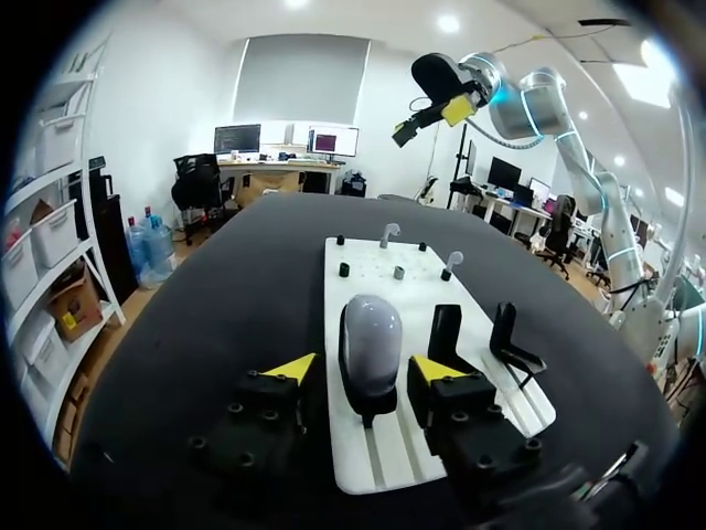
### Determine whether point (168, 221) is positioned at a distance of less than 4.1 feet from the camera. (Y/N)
N

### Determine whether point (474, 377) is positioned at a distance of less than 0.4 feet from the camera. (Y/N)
Y

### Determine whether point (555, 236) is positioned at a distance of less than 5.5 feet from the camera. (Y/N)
N

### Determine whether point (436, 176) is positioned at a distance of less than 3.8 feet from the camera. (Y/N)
N

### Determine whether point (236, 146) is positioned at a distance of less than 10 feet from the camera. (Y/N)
Y

